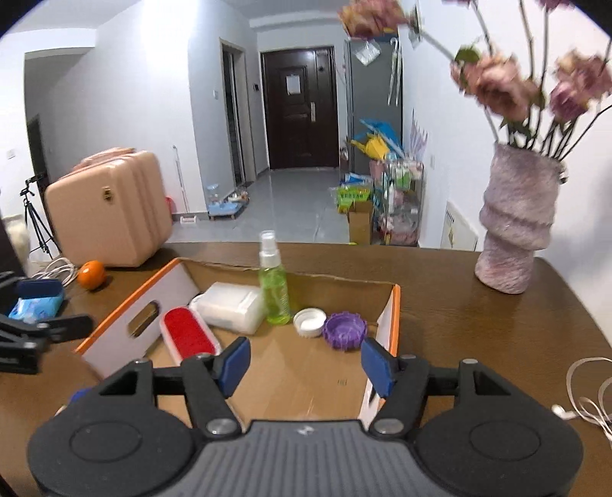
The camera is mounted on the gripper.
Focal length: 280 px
[request] how far apart the white cap at (310,322) and the pink suitcase at (109,208)
[reply] I get 44.2cm.
[request] how far apart the red-faced brush at (187,335) and the purple lid at (344,330)
[reply] I get 19.2cm.
[request] how far apart the white rectangular case at (229,307) and pixel (419,367)
[reply] I get 30.2cm.
[request] how far apart the wooden table at (477,325) and the orange at (91,275)
[reply] I get 69.5cm.
